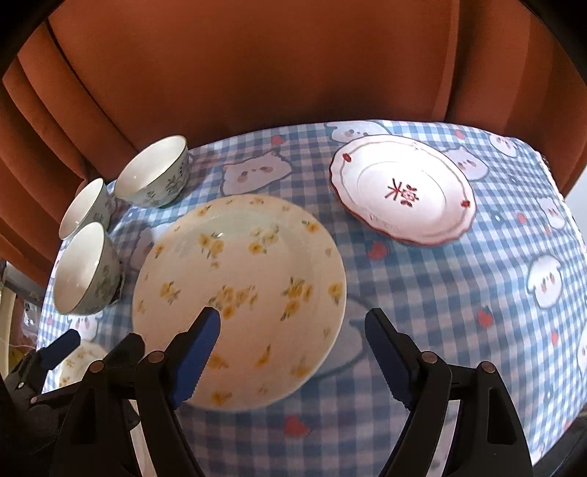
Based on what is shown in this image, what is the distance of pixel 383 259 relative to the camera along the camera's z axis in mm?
211

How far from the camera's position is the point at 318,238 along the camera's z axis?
19.4 cm

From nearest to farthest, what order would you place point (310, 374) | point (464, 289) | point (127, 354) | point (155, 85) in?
point (127, 354), point (310, 374), point (464, 289), point (155, 85)

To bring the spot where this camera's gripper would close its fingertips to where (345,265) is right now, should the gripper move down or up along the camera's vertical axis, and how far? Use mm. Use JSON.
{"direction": "up", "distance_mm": 23}

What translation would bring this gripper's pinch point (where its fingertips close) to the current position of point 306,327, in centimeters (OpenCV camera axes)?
(1.0, 2.0, 3.1)

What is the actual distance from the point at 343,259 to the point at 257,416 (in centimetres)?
16.7

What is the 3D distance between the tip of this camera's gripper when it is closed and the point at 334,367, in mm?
80

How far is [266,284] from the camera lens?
206 mm

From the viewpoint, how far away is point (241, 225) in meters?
0.228

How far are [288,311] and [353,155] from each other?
0.198 metres

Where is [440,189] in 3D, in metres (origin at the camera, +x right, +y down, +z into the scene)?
(0.187, -0.079, 0.233)

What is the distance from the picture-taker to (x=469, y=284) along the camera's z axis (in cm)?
18.1

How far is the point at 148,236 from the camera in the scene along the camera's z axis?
0.901 ft

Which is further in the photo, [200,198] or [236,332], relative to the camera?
[200,198]

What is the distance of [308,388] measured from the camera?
163 mm

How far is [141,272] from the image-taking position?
0.664ft

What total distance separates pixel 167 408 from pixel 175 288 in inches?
7.21

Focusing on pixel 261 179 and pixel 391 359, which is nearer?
pixel 391 359

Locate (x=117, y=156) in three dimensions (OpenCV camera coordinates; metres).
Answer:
(-0.358, -0.195, 0.329)

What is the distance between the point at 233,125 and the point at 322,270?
1.017ft

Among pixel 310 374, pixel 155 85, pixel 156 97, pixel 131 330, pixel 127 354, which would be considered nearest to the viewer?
pixel 127 354

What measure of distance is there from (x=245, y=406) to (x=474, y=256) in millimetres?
268

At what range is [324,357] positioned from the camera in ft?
0.474

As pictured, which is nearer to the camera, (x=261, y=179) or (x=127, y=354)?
(x=127, y=354)

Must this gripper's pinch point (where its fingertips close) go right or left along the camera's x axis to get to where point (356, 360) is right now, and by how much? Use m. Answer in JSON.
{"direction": "right", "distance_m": 0.053}

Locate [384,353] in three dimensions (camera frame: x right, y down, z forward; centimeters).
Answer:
(3.9, 4.3, 8.3)

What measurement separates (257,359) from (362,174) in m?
0.236
